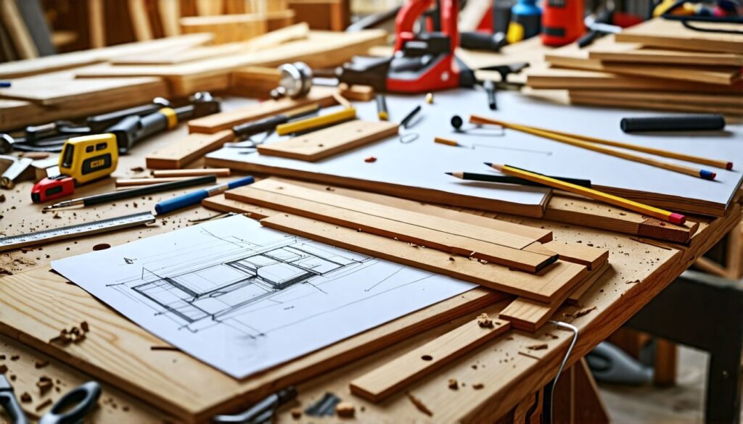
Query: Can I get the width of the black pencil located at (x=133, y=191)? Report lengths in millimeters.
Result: 7 mm
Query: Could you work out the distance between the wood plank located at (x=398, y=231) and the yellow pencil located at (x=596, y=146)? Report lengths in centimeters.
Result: 28.0 cm
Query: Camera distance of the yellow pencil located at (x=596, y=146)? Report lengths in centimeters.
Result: 107.5 cm
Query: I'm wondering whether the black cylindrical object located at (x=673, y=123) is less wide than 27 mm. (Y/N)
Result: Y
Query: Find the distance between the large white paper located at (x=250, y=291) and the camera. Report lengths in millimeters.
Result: 812 mm
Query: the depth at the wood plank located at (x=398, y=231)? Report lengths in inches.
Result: 34.9 in
